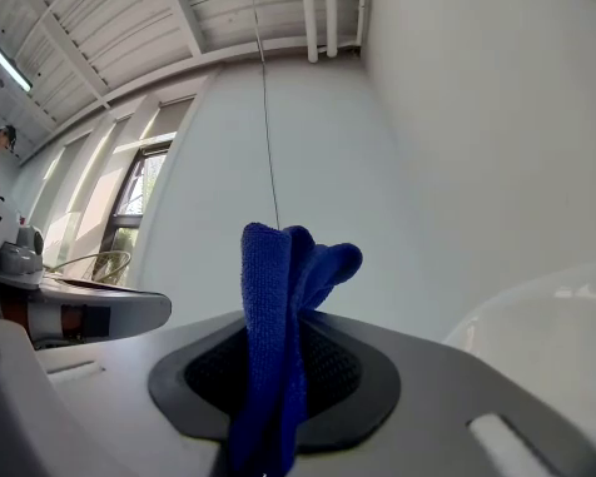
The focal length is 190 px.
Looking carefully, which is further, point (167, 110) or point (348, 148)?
point (167, 110)

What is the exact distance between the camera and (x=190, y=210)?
914mm

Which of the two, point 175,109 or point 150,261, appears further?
point 175,109

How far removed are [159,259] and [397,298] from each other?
1.133 m

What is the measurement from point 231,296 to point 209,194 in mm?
544

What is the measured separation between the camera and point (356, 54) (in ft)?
4.373

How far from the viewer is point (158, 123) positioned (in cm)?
149.8

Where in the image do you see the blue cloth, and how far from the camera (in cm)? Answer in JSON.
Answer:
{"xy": [277, 352], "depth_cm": 8.6}

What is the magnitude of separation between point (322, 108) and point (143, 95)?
2100 millimetres

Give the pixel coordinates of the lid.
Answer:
[581,316]

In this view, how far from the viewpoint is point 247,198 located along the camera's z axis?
90.6 cm

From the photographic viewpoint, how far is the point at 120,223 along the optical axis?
125.2 cm

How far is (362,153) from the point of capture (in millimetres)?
948

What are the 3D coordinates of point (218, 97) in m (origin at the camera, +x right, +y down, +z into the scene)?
(-0.649, -1.169, 1.220)

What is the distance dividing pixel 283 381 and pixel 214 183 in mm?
1046

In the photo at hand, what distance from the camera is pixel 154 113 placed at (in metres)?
1.506

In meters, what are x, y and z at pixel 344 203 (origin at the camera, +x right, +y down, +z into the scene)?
(0.221, -0.160, 0.863)

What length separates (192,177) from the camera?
98.2cm
